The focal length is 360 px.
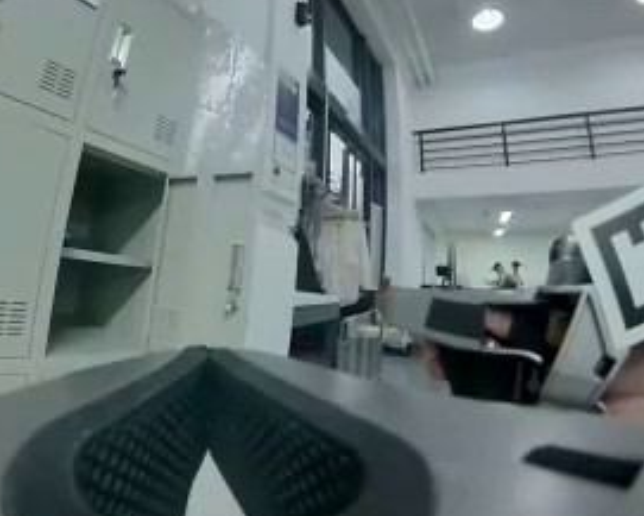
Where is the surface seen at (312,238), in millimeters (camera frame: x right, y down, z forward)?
(-61, -126, 2499)

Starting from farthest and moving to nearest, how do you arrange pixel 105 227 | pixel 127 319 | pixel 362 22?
pixel 362 22 > pixel 105 227 > pixel 127 319

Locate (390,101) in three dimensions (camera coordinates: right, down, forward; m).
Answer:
(1.282, -2.589, 5.928)

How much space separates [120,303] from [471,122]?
689.8cm

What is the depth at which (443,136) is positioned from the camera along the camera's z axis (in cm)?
660.3

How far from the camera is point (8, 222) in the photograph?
1.453ft

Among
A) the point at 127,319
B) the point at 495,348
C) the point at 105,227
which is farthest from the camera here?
the point at 105,227

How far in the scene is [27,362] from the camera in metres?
0.505

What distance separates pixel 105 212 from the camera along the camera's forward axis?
938mm

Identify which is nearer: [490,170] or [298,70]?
[298,70]

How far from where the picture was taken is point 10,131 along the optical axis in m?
0.418

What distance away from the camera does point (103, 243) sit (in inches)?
36.91

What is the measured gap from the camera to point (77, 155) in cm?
54.7

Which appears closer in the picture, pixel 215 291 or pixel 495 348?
pixel 495 348

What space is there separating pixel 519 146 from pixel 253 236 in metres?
6.776

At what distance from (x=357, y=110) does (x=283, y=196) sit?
10.204 ft

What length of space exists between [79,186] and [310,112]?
279.6cm

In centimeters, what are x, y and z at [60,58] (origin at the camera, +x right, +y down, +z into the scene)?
(-47.3, -36.3, 47.6)

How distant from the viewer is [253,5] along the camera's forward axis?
1815 mm

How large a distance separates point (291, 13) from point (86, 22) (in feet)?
7.219

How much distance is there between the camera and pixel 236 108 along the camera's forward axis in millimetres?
1105

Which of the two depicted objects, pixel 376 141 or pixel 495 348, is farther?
pixel 376 141

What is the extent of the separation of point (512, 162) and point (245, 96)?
6249 millimetres
